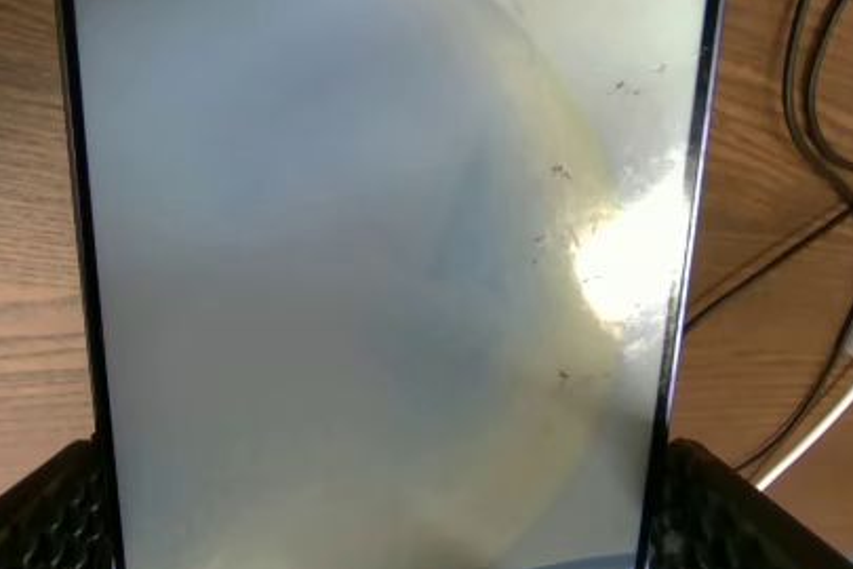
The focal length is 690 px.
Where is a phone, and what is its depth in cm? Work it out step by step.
Pixel: (388, 41)
Opposite edges: (81, 238), (689, 238)
Size in pixels = 689 − 81 = 608 px
Real size ≈ 7.4 cm
Depth = focal length × real size ÷ size in pixels = 690 × 7.4 ÷ 608 = 8.4 cm
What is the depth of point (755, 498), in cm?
7.5
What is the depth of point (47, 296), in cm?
27.6
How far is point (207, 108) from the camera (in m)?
0.078
